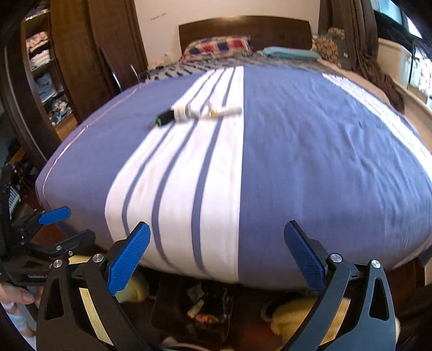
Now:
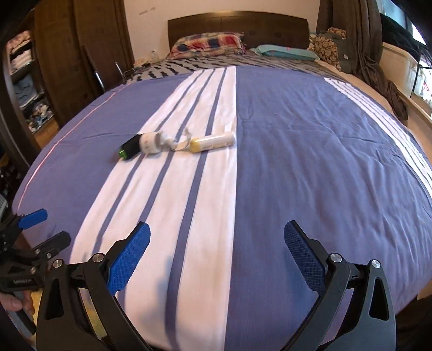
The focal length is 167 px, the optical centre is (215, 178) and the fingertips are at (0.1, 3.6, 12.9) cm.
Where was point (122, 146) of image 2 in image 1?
[158, 116]
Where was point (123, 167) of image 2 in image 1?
[157, 132]
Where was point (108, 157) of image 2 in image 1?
[144, 125]
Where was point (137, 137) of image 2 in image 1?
[170, 110]
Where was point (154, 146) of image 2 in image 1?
[185, 115]
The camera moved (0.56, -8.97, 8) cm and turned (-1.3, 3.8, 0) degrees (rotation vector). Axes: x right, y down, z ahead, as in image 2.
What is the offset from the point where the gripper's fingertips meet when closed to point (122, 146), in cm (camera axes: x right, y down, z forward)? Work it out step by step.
Same point in image 1: (158, 116)
Lens distortion: too large to triangulate
Depth by eye ≈ 24.1 cm
Right of the camera ≈ -15.3 cm
Down from the camera ≈ -5.2 cm
From the fingertips = (right, down, depth) - fingertips = (-15.3, -5.2, 24.1) - (0.1, 3.6, 12.9) = (-15.4, -8.8, 11.2) cm
Would closing now pinch that exact spot? no
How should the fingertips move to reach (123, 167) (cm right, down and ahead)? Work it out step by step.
Same point in image 1: (157, 132)
Lens distortion: too large to triangulate
Depth by eye ≈ 23.8 cm
Right of the camera ≈ -14.7 cm
Down from the camera ≈ -1.7 cm
From the fingertips = (right, down, depth) - fingertips = (-14.7, -1.7, 23.8) - (0.1, 3.6, 12.9) = (-14.8, -5.3, 10.9) cm
Would closing now pinch that exact spot? no
